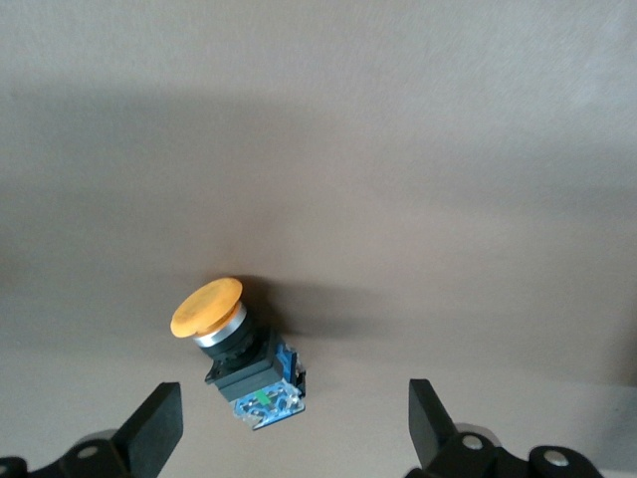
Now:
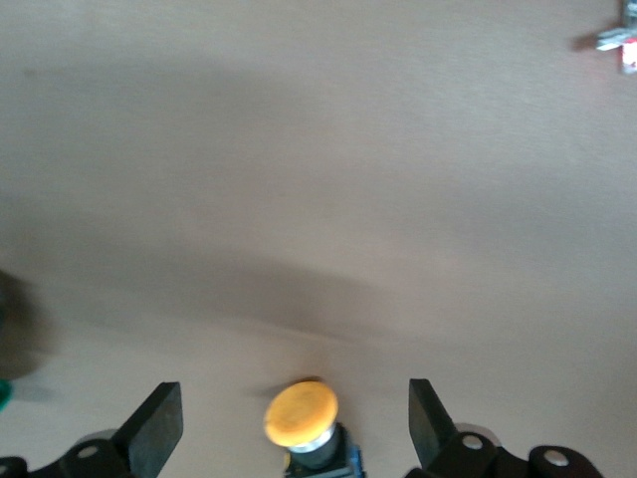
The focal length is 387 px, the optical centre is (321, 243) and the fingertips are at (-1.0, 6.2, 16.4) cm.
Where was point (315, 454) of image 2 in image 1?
[224, 346]
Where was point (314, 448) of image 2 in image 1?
[221, 339]
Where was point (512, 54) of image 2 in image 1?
out of view
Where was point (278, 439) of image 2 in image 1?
[178, 331]
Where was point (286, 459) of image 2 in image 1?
[208, 364]
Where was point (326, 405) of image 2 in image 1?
[227, 293]
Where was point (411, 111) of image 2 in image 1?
out of view
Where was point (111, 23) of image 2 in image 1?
out of view
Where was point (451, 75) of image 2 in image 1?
out of view
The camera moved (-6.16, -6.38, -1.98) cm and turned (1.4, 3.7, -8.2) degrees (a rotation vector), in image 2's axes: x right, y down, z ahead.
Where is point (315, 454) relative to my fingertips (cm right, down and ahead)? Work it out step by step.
In image 1: (224, 346)
Lens distortion: small
Corrected for the turn = (224, 346) rotated by (-1.4, -3.7, 8.2) degrees = (181, 341)
Shift in x = 181 − 315 = -134 px
Pixels from centre = 181 − 321 = -140 px
Depth = (focal length × move right − pixels from centre × move ahead) / shift = (387 × (-6.16) − (-140) × (-1.98)) / (-134) = (-2383.92 − 277.2) / (-134) = -2661.12 / (-134) = 19.9 cm
Right of the camera ≈ -0.3 cm
Down from the camera ≈ 11.0 cm
From the fingertips = (right, down, depth) − fingertips = (-0.3, 11.0, 19.9) − (-1.0, 6.2, 16.4) = (0.7, 4.8, 3.5) cm
If I closed now, would that point be between the fingertips? no
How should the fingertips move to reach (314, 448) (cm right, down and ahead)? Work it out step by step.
In image 1: (221, 339)
Lens distortion: small
Corrected for the turn = (221, 339) rotated by (-1.4, -3.7, 8.2) degrees = (179, 334)
Shift in x = 179 − 314 = -135 px
Pixels from centre = 179 − 321 = -142 px
Depth = (focal length × move right − pixels from centre × move ahead) / shift = (387 × (-6.16) − (-142) × (-1.98)) / (-135) = (-2383.92 − 281.16) / (-135) = -2665.08 / (-135) = 19.7 cm
Right of the camera = (x − centre x) × depth / focal length = (314 − 321) × 19.7 / 387 = -0.4 cm
Down from the camera = (y − centre y) × depth / focal length = (448 − 243) × 19.7 / 387 = 10.4 cm
From the fingertips = (right, down, depth) − fingertips = (-0.4, 10.4, 19.7) − (-1.0, 6.2, 16.4) = (0.6, 4.2, 3.3) cm
If I closed now, would that point be between the fingertips? no
